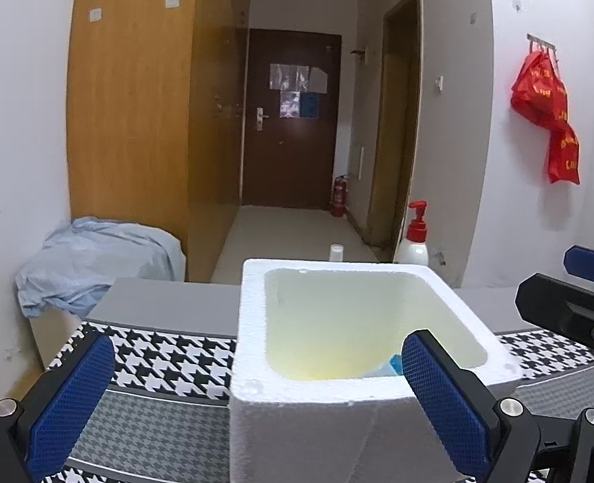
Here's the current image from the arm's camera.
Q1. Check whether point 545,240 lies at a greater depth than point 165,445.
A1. yes

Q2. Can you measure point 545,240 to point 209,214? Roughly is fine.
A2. 188 centimeters

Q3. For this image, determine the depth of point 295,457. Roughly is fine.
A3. 17 centimeters

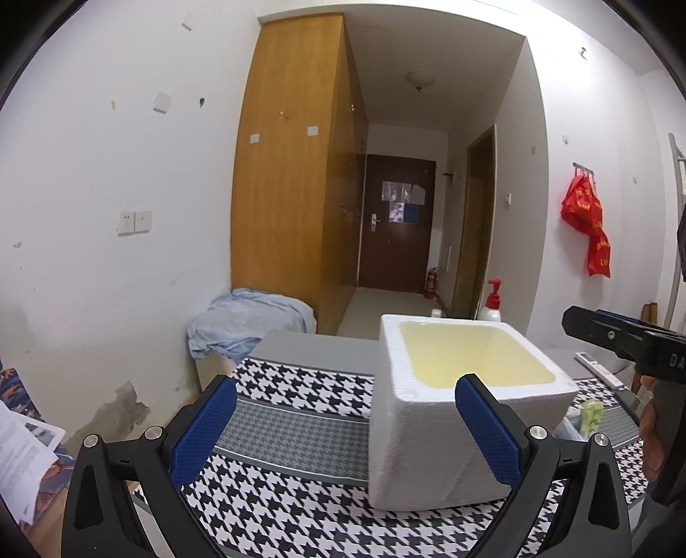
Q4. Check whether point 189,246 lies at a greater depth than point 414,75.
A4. no

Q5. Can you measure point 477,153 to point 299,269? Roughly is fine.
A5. 228 centimeters

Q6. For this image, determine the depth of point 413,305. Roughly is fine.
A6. 338 centimeters

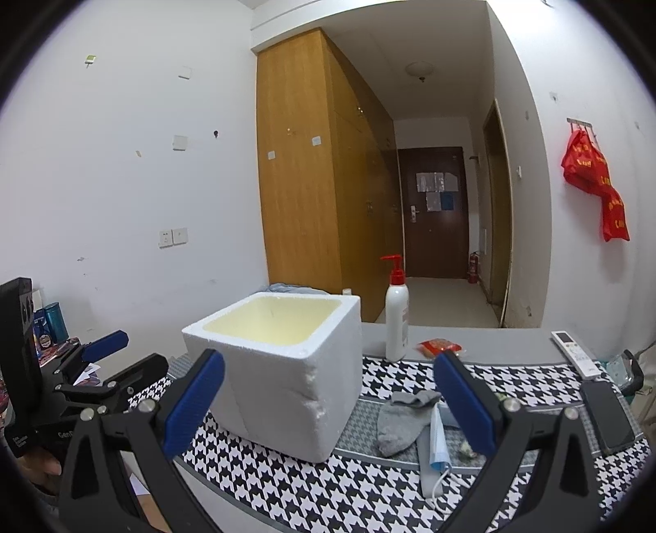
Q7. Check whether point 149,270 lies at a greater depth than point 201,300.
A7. no

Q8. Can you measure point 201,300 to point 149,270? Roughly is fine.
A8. 38 centimeters

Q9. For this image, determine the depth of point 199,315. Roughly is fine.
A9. 130 centimeters

